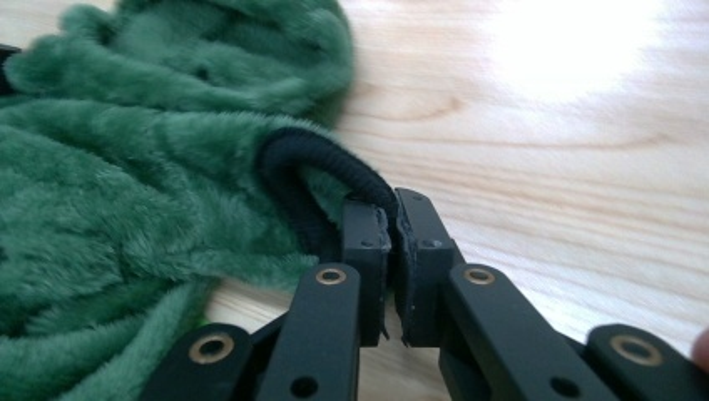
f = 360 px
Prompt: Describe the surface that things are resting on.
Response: It is a light-coloured surface with a wood grain pattern.

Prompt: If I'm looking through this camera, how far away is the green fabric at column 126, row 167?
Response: 4.2 in

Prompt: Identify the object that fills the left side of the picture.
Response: It is a piece of fuzzy green fabric, bunched up.

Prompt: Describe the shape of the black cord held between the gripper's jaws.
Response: It is bent into a curved loop, like an arch.

